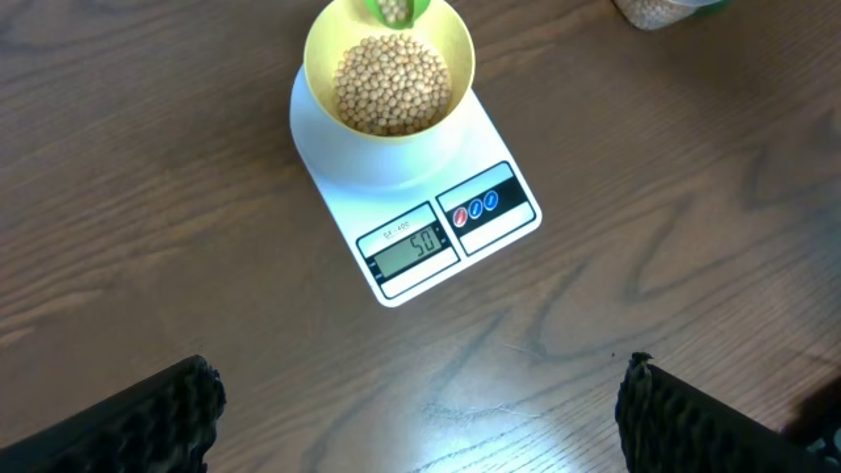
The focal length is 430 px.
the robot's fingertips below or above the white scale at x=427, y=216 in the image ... Below.
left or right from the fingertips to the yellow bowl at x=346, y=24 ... Left.
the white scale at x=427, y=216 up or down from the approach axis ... Down.
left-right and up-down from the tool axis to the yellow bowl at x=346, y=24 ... 59 mm left, then 75 mm up.
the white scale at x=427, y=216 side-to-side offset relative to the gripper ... 3 mm right.
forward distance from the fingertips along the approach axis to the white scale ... 245 mm.
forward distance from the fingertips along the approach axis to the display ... 233 mm.
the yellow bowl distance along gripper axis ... 287 mm.
